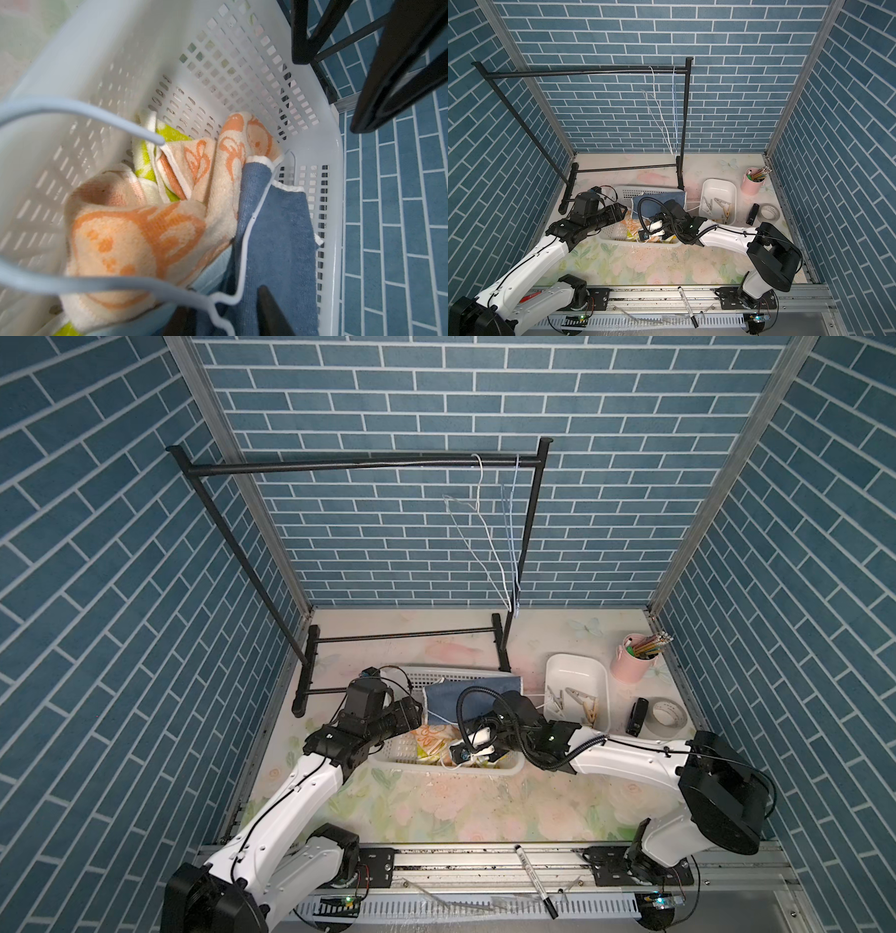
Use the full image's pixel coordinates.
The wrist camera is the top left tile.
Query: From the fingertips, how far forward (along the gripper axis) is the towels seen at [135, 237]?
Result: Something like 0.8 cm.
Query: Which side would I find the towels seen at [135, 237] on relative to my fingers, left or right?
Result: Going by the photo, left.
